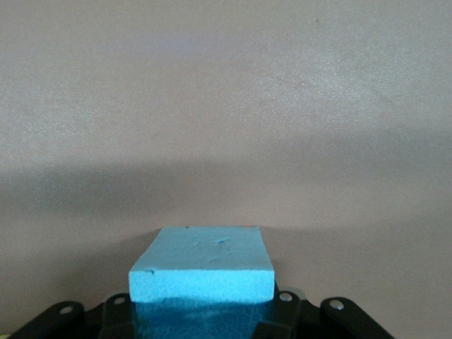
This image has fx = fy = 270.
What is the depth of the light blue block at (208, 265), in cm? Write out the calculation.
Actual size ≈ 5.7 cm
Edge pixels: (133, 265), (271, 265)
Size in the image = 271 − 133 = 138 px
Distance = focal length × actual size ÷ size in the image = 270 × 5.7 ÷ 138 = 11.2 cm
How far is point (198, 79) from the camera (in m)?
0.15
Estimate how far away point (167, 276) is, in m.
0.11
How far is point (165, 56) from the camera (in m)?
0.15
